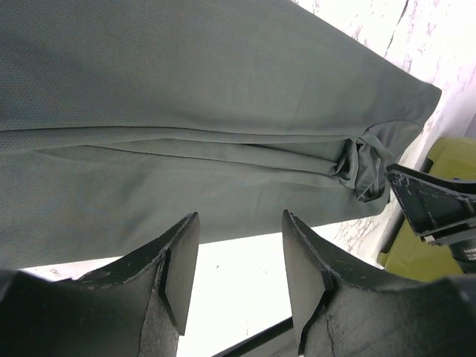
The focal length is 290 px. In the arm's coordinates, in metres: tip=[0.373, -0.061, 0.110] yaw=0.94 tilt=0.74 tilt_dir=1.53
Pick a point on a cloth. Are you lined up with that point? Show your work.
Cloth: at (149, 111)
Where the gripper would land if lowered straight down: (161, 157)
Offset right in the picture ≈ -0.003 m
Offset up in the picture ≈ 0.033 m
Picture right, in the arm's axes = (cos(yaw), sin(yaw)) = (cos(0.94), sin(0.94)) = (0.590, 0.808)
Picture up, in the arm's axes = (-sin(yaw), cos(yaw)) = (-0.808, 0.590)
Move = offset right · picture right + offset up · picture up = -0.003 · (0.590, 0.808) + 0.033 · (-0.808, 0.590) = (-0.028, 0.017) m
Goal = tip + move = (0.373, -0.061) + (-0.028, 0.017) = (0.345, -0.044) m
Distance to move = √((-0.028)² + 0.017²) = 0.033 m
Lined up (within 0.02 m)? 0.033 ≥ 0.02, so no
